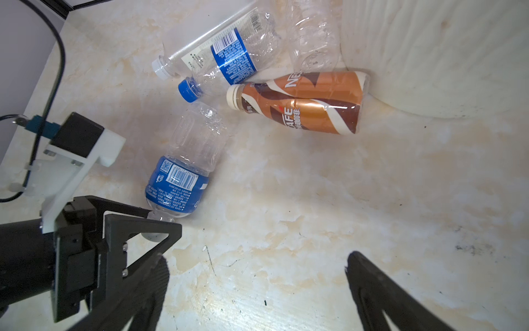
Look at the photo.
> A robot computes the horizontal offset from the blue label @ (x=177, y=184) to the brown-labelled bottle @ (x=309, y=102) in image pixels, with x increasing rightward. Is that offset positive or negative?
positive
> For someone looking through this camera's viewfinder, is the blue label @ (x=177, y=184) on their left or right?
left
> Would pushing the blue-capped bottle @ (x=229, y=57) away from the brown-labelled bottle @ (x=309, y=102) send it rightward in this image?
no
